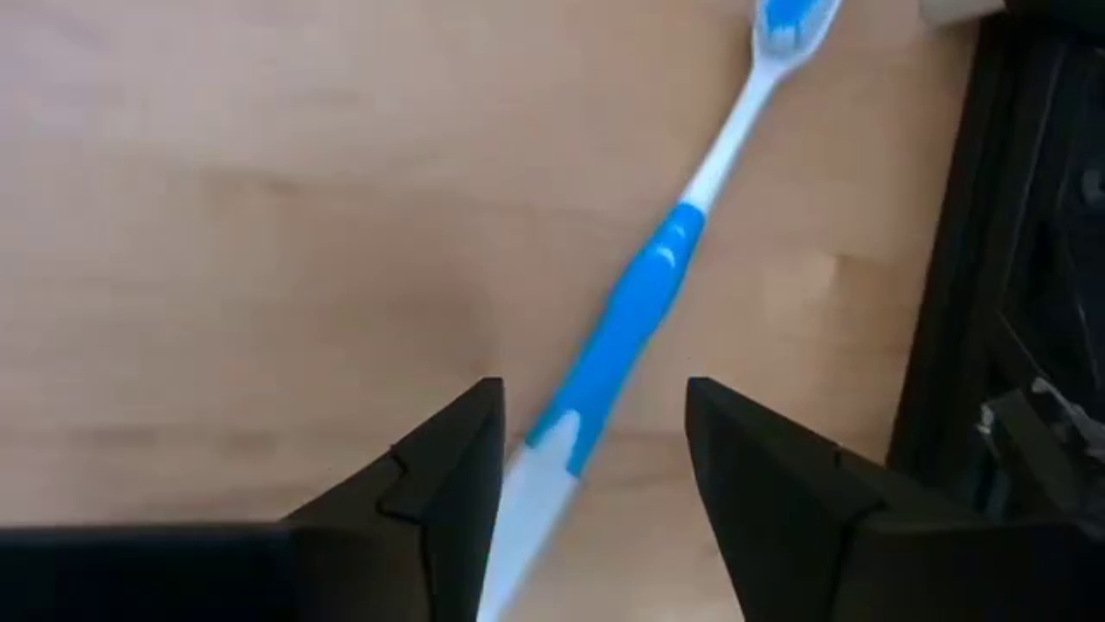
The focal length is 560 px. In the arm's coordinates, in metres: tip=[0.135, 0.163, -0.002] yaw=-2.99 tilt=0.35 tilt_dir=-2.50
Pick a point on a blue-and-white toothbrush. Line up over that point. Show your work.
Blue-and-white toothbrush: pixel (639, 311)
Going straight down, the gripper lands at: (587, 386)
Error right in the image ≈ 0.011 m
Error up in the image ≈ 0.015 m
Image right, in the arm's axes = (cos(yaw), sin(yaw)) = (cos(-2.99), sin(-2.99)) = (-0.989, -0.151)
Image up, in the arm's axes = (-sin(yaw), cos(yaw)) = (0.151, -0.989)
Move = error right · image right + error up · image up = 0.011 · (-0.989, -0.151) + 0.015 · (0.151, -0.989) = (-0.009, -0.016) m
Goal = tip + move = (0.135, 0.163) + (-0.009, -0.016) = (0.126, 0.147) m
Distance to move = √((-0.009)² + (-0.016)²) = 0.018 m
Lined up already (within 0.02 m)? 0.018 < 0.02, so yes
